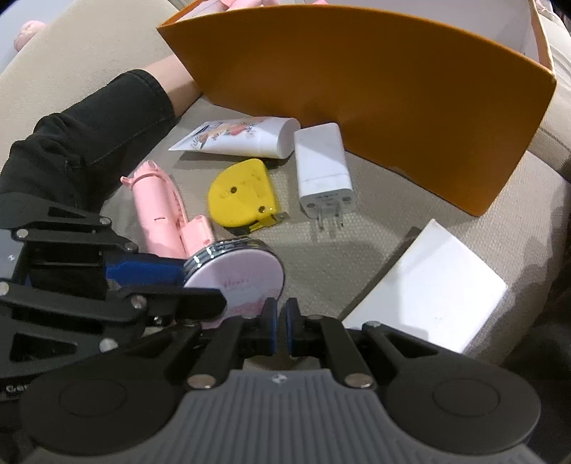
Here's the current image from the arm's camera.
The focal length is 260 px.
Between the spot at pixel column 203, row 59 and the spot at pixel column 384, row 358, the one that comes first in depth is the spot at pixel column 384, row 358.
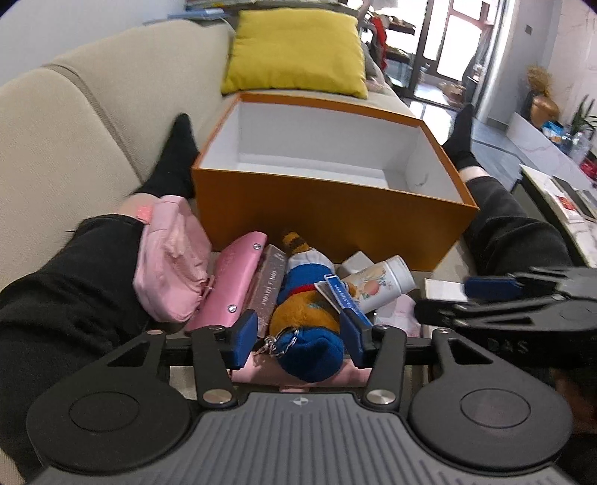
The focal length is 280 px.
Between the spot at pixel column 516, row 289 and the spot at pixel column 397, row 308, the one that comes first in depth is the spot at pixel column 516, row 289.
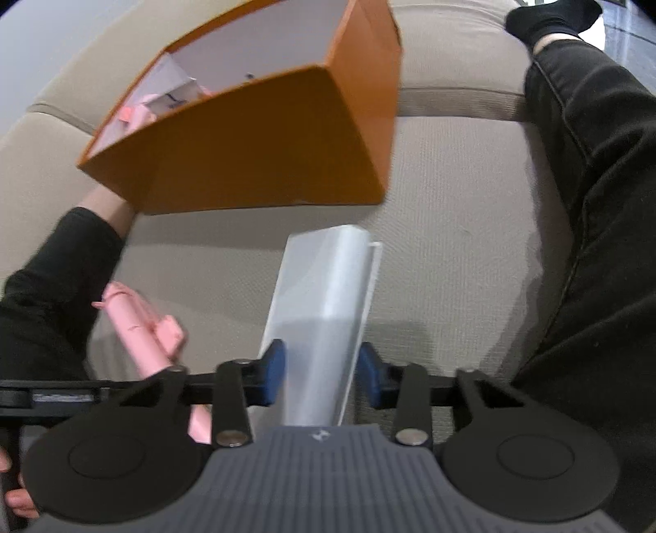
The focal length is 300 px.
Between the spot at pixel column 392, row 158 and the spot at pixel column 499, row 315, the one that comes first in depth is the spot at pixel column 499, row 315.
